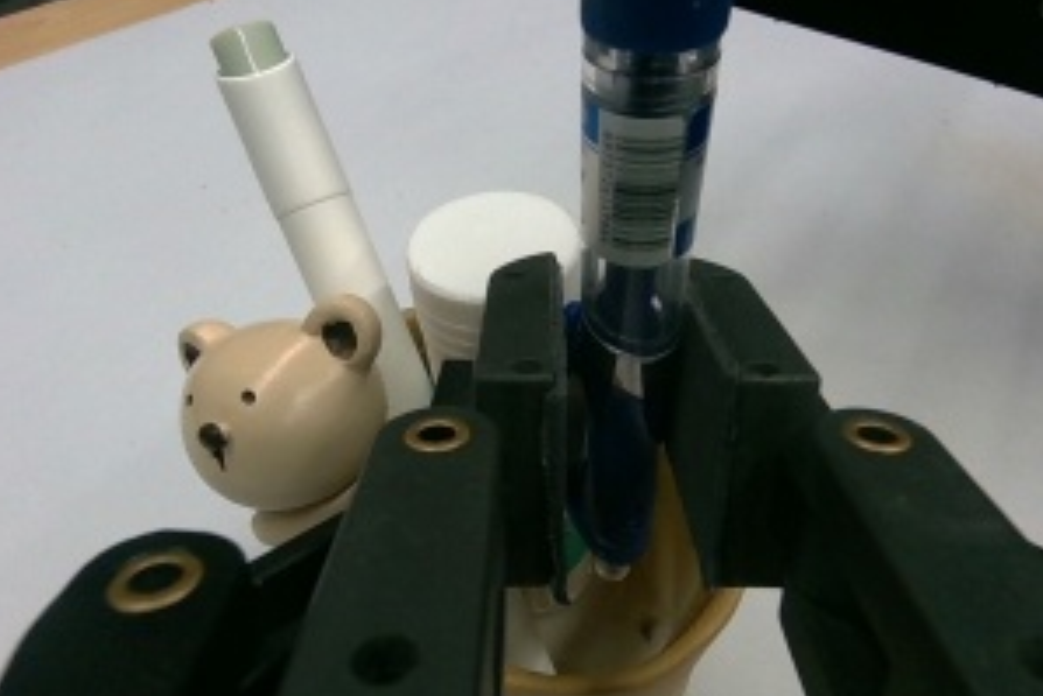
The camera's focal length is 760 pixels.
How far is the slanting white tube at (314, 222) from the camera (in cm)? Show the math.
True size ≈ 1.2 cm
Endpoints: (285, 235), (356, 205)
Size in pixels = √((356 − 285)² + (235 − 205)²) = 77 px
Distance from the camera = focal length × true size ÷ size in pixels = 760 × 1.2 ÷ 77 = 11.8 cm
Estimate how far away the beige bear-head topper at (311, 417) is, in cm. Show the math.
True size ≈ 2.6 cm
Endpoints: (183, 442), (386, 403)
Size in pixels = √((386 − 183)² + (442 − 403)²) = 207 px
Distance from the camera = focal length × true size ÷ size in pixels = 760 × 2.6 ÷ 207 = 9.5 cm
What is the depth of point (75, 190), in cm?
28.4
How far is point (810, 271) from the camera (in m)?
0.280
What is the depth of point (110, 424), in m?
0.212
